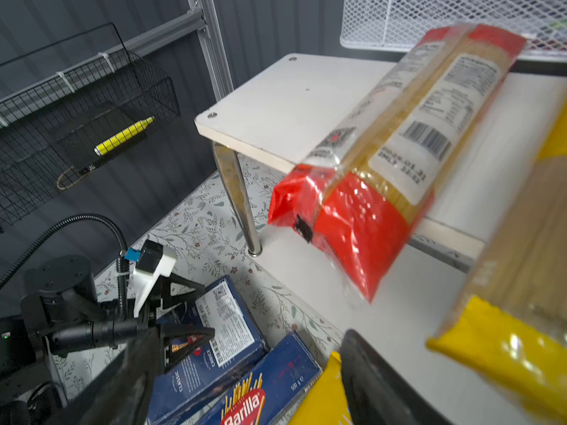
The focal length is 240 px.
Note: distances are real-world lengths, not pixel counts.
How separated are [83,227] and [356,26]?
2.269ft

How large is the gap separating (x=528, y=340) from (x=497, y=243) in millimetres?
44

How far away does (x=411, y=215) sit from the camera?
14.8 centimetres

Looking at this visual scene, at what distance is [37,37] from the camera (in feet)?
1.172

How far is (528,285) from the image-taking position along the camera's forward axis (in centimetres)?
10.8

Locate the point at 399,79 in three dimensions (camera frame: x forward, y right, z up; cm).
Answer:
(21.0, 9.3, 10.3)

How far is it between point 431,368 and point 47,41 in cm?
79.3

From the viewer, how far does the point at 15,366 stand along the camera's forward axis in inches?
8.78

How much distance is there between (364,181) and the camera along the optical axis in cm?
14.7

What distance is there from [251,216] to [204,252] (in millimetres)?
231

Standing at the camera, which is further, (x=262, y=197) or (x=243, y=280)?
(x=262, y=197)

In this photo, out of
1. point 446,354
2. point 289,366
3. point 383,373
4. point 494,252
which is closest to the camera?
point 383,373

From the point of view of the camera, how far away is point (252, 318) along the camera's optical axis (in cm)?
40.3

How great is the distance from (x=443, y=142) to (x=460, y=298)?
0.336 feet

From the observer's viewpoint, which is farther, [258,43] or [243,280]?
[258,43]

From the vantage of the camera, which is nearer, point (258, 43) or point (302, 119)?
point (302, 119)

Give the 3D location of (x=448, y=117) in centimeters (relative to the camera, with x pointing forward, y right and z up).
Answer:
(18.4, 11.2, 6.2)

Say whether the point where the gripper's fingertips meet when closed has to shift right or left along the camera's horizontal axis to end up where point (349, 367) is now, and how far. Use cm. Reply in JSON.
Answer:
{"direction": "right", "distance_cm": 3.9}

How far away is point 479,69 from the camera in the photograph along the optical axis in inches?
8.41

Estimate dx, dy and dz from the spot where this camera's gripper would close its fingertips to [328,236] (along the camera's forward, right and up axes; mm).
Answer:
(50, 40, 35)

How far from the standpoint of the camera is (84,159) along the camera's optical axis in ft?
1.230

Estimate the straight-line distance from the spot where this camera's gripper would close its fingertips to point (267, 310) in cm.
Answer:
40.9

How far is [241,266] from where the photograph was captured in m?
0.543

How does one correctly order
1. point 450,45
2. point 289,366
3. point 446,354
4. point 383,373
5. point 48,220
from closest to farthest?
point 383,373 → point 446,354 → point 450,45 → point 289,366 → point 48,220

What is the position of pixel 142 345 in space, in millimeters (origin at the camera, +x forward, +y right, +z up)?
(75, -48, -42)

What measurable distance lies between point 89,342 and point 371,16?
0.525 m

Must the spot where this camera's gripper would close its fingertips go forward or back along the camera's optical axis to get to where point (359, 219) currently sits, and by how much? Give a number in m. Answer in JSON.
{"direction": "forward", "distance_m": 0.044}
